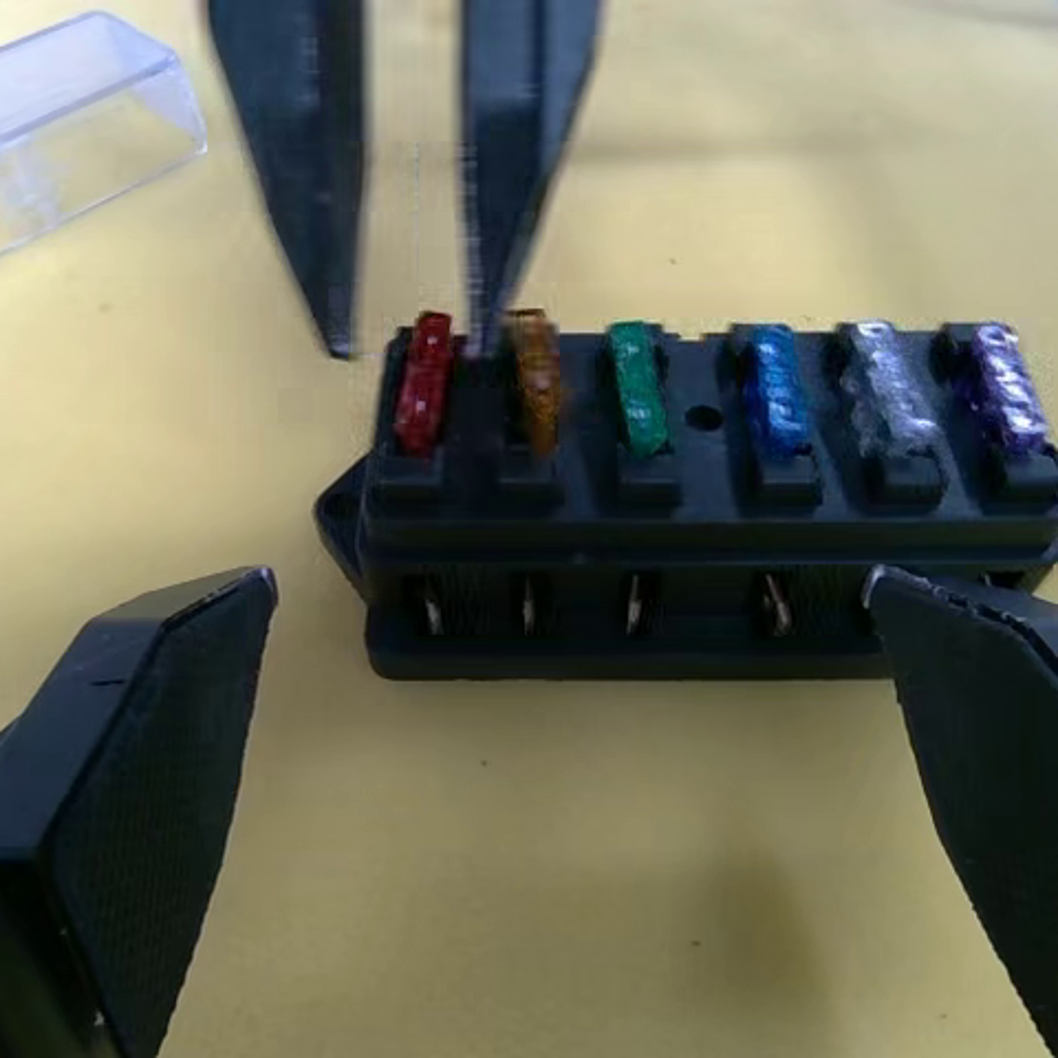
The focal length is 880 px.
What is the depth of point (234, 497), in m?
0.146
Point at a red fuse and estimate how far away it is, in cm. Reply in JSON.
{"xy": [428, 358], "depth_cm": 11.9}
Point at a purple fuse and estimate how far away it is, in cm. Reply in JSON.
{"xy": [1001, 386], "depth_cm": 11.4}
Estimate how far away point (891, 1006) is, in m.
0.097
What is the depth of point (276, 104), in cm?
9.7
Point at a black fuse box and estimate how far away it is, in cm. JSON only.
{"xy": [706, 560], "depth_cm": 11.4}
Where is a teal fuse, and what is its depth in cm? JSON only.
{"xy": [633, 351], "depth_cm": 12.1}
